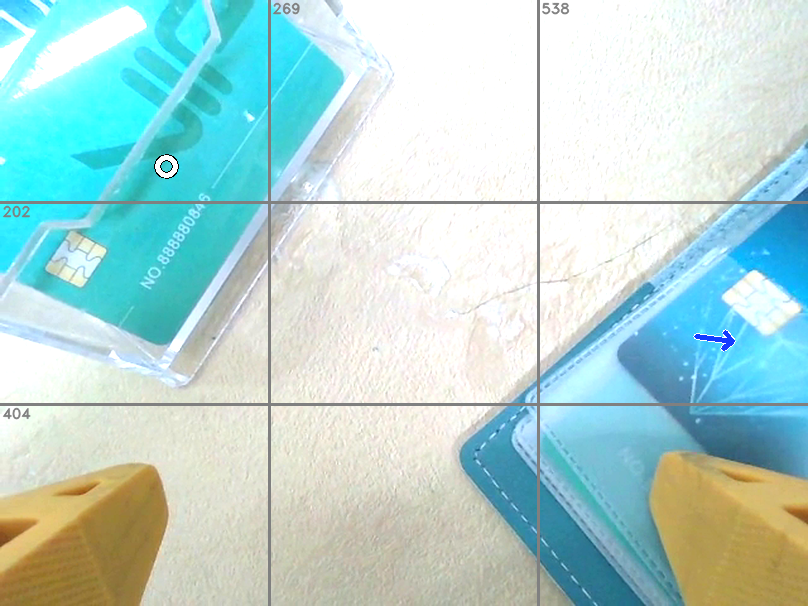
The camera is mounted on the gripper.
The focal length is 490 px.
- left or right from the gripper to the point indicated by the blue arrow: Right
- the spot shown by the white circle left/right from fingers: Left by 5.6cm
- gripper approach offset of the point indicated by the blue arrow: 1.4cm
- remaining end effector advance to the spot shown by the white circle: 4.7cm
